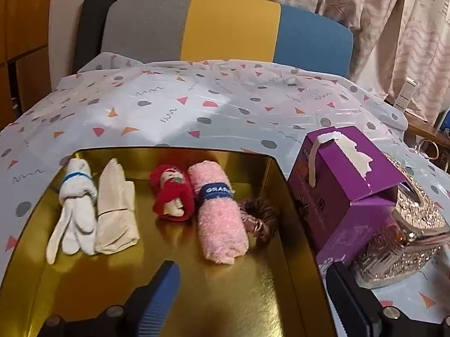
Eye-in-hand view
<question>dist the gold tray at <216, 334> to the purple tissue box at <342, 193>? In mm, please.</question>
<answer>160mm.</answer>
<question>Confirm or deny: the red roll at <172, 195> is wider than 30mm. Reply YES or NO.</question>
<answer>YES.</answer>
<question>Can you measure the sparkly gold box at <407, 239> to the red roll at <172, 195>? In mm, please.</question>
<answer>235mm.</answer>
<question>Which one is closer up, the sparkly gold box at <407, 239> or the red roll at <172, 195>?</question>
<answer>The sparkly gold box.</answer>
<question>What distance is there between the white rolled sock at <72, 210> and the cream cloth at <114, 218>? In mm, please.</question>
<answer>58mm.</answer>
